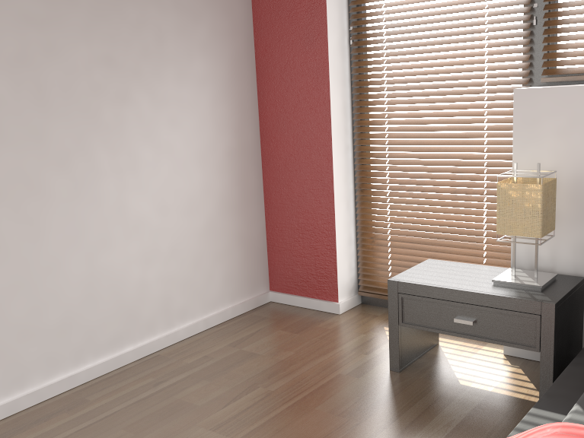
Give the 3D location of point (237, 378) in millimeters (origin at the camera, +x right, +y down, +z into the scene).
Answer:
(-243, 718, 3015)

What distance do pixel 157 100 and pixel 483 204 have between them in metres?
1.69

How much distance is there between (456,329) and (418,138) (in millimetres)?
1131

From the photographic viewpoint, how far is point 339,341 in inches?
134

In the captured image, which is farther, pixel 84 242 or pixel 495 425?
pixel 84 242

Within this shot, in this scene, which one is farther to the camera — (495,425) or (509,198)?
(509,198)

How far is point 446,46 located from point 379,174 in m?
0.75

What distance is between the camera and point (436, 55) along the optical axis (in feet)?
11.2

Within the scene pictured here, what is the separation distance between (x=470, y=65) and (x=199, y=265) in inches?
67.6

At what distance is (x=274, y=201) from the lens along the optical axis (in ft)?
13.0

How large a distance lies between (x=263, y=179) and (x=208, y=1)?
41.0 inches

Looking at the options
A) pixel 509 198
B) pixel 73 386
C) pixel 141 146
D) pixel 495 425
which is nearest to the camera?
pixel 495 425

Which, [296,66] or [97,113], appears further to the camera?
[296,66]

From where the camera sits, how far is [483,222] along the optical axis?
3389 mm

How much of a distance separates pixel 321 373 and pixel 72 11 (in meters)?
1.92

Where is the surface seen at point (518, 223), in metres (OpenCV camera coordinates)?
(0.89, 0.02, 2.70)

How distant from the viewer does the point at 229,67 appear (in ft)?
12.1

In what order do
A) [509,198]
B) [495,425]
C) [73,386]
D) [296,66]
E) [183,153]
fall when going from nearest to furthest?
[495,425] < [509,198] < [73,386] < [183,153] < [296,66]

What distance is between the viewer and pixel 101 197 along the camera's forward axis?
121 inches

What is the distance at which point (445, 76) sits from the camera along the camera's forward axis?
11.1ft

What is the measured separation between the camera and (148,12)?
3.21 m

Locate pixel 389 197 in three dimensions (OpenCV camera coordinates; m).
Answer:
(0.54, -0.12, 3.76)

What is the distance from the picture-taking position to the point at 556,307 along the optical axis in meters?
2.55
